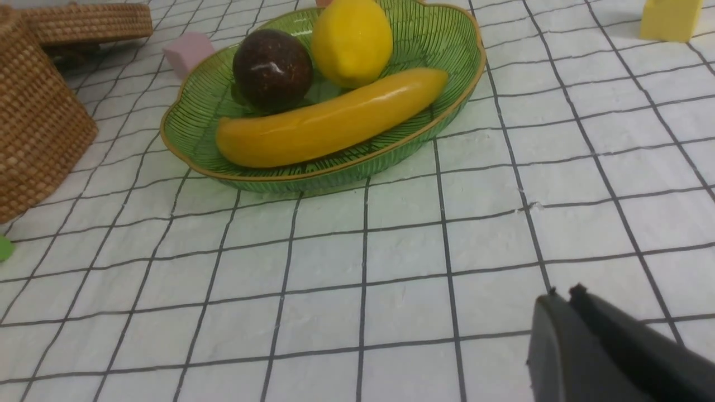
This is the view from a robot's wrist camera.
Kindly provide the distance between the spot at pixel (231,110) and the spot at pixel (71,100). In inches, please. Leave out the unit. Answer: 5.8
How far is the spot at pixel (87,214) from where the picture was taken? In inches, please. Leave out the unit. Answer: 15.5
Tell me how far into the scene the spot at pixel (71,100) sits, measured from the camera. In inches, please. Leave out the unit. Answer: 17.6
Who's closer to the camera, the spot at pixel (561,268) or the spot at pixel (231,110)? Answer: spot at pixel (561,268)
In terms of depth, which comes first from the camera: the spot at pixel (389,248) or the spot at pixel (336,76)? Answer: spot at pixel (389,248)
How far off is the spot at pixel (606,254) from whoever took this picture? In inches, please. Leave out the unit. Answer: 10.4
